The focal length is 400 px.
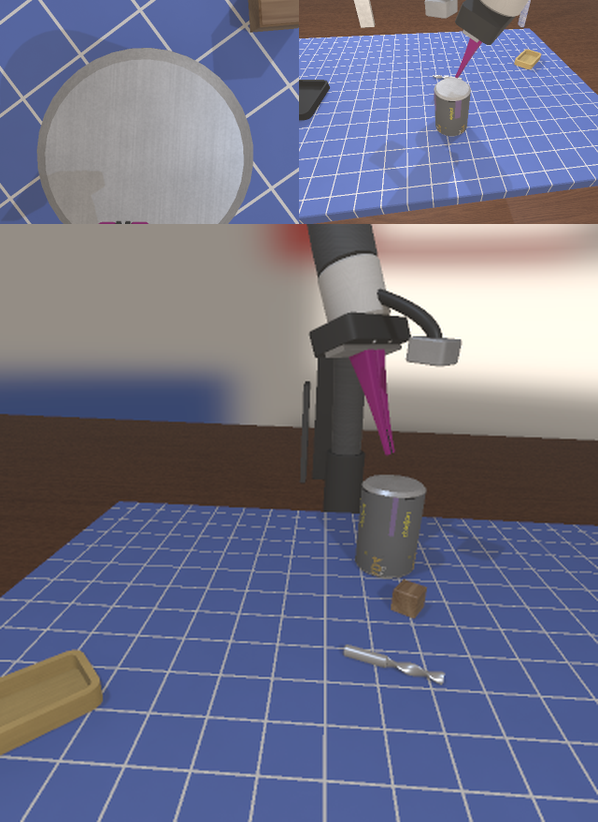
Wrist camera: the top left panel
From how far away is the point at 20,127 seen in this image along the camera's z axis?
0.810 feet

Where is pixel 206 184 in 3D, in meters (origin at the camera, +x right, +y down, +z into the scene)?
(0.019, 0.024, 0.134)

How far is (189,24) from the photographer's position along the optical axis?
9.35 inches

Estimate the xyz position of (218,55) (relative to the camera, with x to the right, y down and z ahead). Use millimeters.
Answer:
(41, -33, 239)

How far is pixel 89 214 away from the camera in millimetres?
136

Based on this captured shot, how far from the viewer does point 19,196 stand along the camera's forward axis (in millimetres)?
251

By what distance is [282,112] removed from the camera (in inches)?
9.45

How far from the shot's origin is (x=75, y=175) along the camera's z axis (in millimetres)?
135

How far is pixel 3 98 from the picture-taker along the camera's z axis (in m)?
0.25

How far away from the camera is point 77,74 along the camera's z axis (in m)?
0.14

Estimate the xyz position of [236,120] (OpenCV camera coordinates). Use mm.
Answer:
(29, 3, 132)

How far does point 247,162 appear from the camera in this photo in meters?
0.13
